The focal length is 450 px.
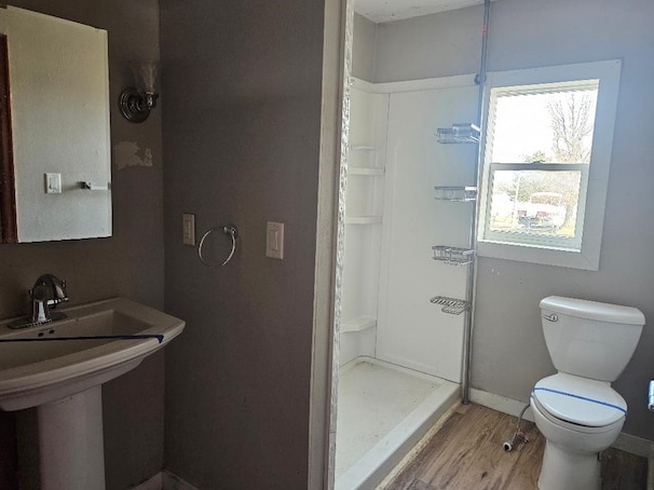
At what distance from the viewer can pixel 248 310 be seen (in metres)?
1.56

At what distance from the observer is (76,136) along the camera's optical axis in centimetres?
148

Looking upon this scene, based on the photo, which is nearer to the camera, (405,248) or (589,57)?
(589,57)

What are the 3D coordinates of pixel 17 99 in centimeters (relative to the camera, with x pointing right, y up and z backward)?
(-92, 43, -133)

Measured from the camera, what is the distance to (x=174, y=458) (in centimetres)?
190

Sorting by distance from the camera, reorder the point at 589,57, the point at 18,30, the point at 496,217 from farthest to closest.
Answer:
the point at 496,217, the point at 589,57, the point at 18,30

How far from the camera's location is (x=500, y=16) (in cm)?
241

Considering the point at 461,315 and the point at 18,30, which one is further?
the point at 461,315

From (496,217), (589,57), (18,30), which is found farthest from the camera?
(496,217)

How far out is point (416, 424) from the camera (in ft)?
7.63

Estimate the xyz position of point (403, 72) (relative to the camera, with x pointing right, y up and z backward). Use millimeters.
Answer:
(471, 1066, -2762)

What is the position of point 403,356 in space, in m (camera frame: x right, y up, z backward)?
(0.51, -0.74, -2.99)

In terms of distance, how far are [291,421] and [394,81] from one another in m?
2.14

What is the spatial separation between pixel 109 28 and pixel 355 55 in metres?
1.51

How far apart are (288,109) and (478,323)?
1.89 meters

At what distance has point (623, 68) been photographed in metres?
2.12

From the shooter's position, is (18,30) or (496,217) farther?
(496,217)

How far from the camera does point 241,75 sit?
148cm

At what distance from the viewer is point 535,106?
247 cm

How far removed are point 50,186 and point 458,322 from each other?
221 centimetres

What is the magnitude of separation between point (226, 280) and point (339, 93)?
0.76 metres

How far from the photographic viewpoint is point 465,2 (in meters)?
2.44

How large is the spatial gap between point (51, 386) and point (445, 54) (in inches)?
98.2
